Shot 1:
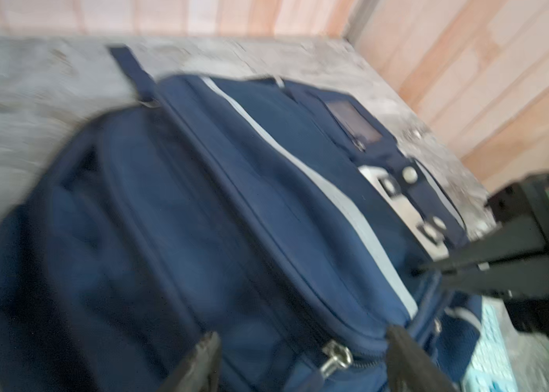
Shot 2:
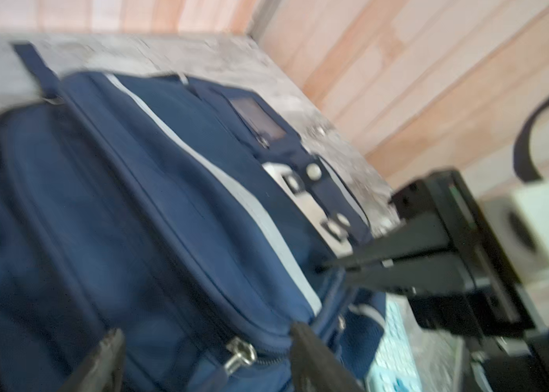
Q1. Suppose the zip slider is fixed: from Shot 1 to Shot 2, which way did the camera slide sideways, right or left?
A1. Right

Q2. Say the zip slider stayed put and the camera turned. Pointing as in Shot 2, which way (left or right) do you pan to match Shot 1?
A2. Left

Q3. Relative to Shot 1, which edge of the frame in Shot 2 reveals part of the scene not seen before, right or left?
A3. Right

